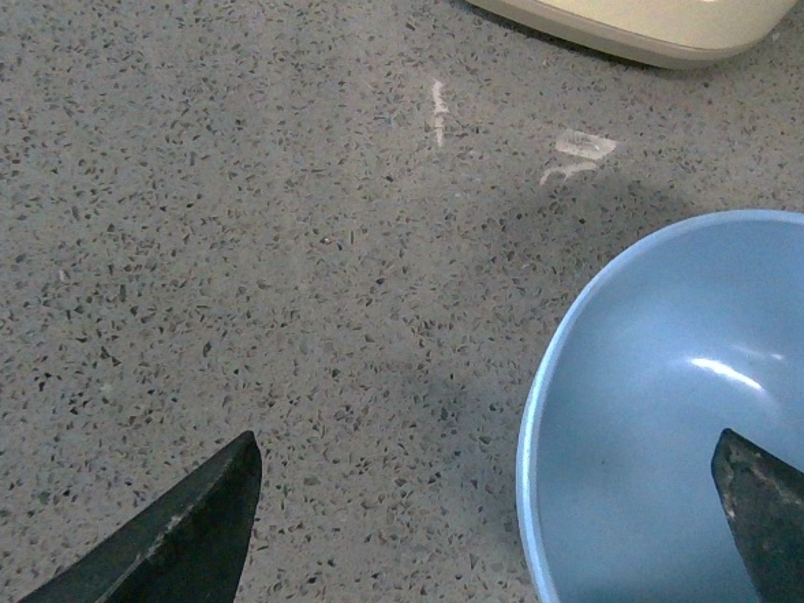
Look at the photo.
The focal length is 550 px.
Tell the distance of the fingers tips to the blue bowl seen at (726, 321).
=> 4.4 inches.
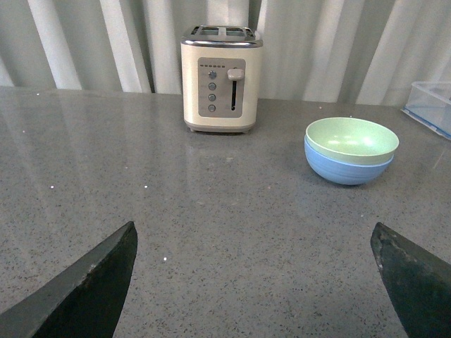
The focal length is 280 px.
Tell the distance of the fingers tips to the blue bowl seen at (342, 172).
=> 13.9 inches.
